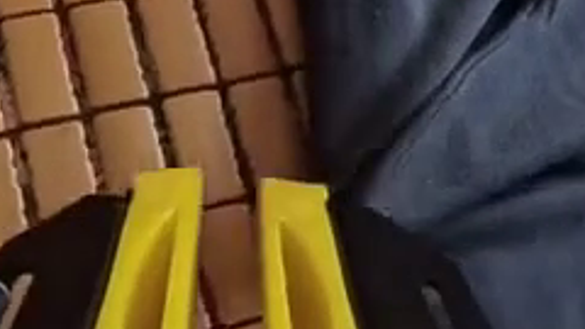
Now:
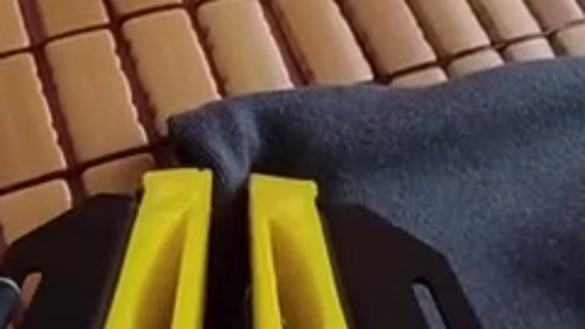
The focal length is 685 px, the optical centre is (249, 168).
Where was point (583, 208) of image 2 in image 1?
out of view
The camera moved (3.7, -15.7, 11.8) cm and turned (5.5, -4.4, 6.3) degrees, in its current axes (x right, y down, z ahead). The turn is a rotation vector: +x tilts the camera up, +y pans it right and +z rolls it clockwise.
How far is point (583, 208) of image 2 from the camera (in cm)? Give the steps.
Same point in image 1: out of view, so can't triangulate
Depth by eye ≈ 19.9 cm
